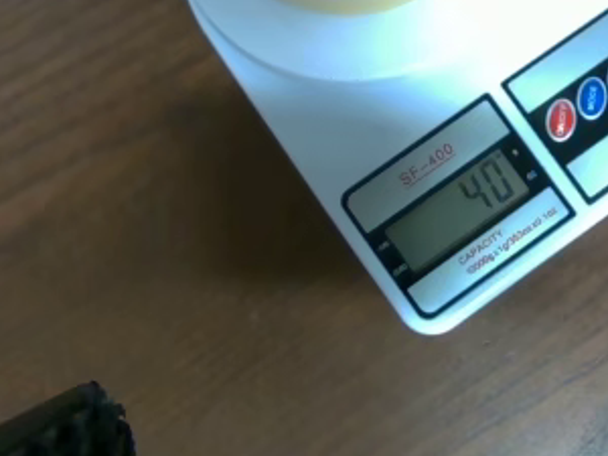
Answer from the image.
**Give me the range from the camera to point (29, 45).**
0.309 m

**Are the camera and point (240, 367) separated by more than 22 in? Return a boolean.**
false

